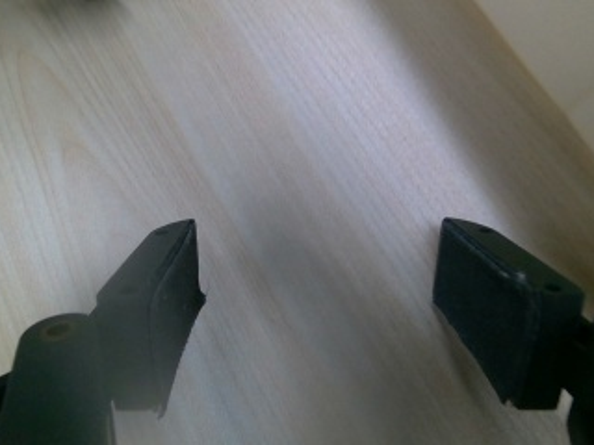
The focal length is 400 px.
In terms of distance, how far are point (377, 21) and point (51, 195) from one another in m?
0.12

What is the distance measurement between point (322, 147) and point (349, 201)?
0.02 m

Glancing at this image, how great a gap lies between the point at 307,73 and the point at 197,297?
2.87 inches

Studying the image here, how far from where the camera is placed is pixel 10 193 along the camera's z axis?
137 millimetres

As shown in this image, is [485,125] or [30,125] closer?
[485,125]

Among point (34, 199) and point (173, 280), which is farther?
point (34, 199)

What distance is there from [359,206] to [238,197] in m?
0.04

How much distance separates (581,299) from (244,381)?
84mm

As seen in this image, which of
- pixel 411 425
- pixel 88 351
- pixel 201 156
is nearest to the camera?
pixel 88 351

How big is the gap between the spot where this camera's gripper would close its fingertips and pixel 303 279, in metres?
0.01

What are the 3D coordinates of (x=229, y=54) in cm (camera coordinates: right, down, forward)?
(-2.1, -5.3, 12.6)

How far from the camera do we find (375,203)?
4.40 inches

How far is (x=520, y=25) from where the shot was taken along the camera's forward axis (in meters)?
0.11

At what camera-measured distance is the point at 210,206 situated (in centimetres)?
12.2

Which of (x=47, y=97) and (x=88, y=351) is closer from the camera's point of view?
(x=88, y=351)

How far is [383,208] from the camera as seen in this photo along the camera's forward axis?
111 mm

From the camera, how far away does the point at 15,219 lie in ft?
0.44

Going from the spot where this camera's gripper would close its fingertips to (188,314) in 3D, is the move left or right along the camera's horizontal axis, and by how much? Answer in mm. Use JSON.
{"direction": "left", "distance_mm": 28}

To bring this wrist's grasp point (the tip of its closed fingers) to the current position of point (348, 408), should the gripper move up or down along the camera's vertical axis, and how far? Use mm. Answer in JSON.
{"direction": "down", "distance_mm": 43}

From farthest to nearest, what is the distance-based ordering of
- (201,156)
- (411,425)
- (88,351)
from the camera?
(201,156), (411,425), (88,351)

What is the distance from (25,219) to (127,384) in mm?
97

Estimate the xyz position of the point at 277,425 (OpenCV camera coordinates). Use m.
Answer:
(-0.005, 0.056, 0.111)

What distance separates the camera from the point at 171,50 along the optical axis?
0.429 feet

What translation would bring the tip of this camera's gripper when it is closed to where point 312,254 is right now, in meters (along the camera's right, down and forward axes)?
(0.000, 0.003, 0.001)

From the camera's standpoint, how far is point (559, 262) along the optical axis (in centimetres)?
10.1

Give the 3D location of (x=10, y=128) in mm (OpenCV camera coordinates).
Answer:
(-103, -34, 140)

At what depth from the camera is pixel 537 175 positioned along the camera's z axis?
0.342ft
